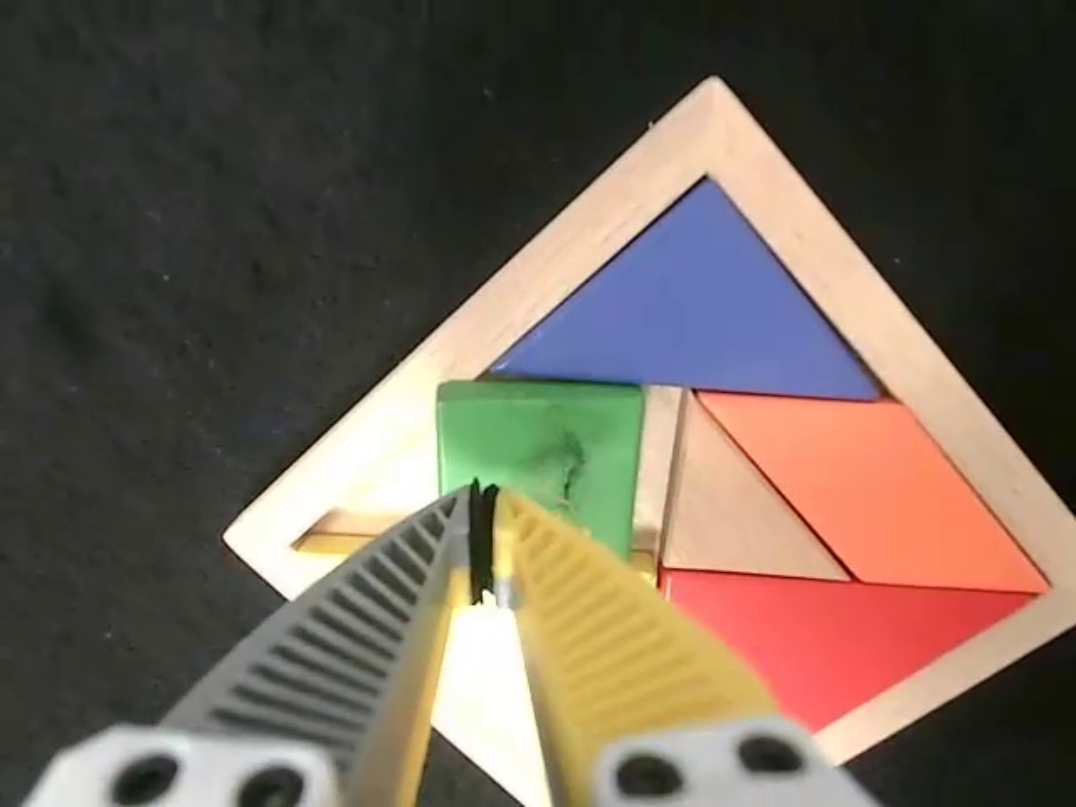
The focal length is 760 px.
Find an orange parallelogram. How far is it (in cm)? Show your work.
Pixel: (866, 488)
Edges: (820, 537), (930, 438)
Apparent size = sqrt((930 - 820)^2 + (537 - 438)^2) = 148 px
Real size: about 2.6 cm
Depth = focal length * real size / apparent size = 760 * 2.6 / 148 = 13.4 cm
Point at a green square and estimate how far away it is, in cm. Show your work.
Pixel: (542, 456)
Edges: (437, 450), (636, 472)
Apparent size = sqrt((636 - 437)^2 + (472 - 450)^2) = 200 px
Real size: about 3.7 cm
Depth = focal length * real size / apparent size = 760 * 3.7 / 200 = 14.1 cm
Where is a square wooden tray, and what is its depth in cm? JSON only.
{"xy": [384, 451], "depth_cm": 14.3}
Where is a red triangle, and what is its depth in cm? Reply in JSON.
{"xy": [824, 639], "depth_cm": 15.2}
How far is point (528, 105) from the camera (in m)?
0.123
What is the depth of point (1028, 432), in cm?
13.9
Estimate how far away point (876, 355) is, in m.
0.132
